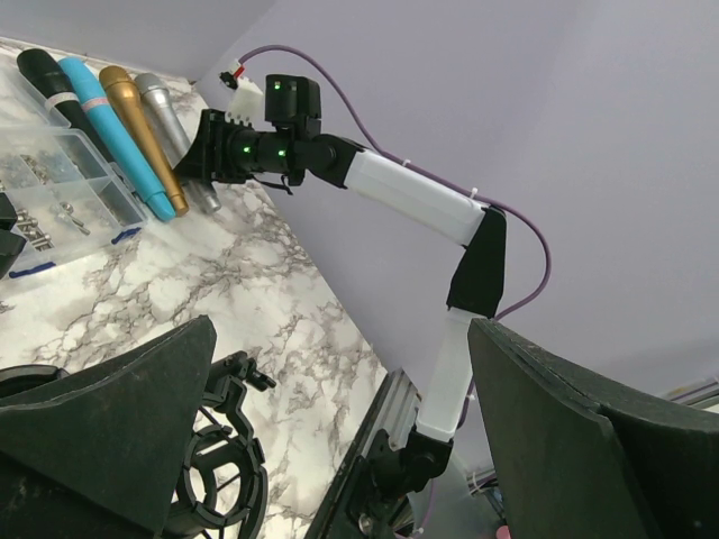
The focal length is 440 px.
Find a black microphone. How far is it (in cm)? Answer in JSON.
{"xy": [41, 70], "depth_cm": 51.2}
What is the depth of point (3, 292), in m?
0.385
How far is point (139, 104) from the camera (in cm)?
64.0
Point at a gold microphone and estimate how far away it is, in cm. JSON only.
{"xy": [124, 94], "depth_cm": 61.5}
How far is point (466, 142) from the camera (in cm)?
79.7
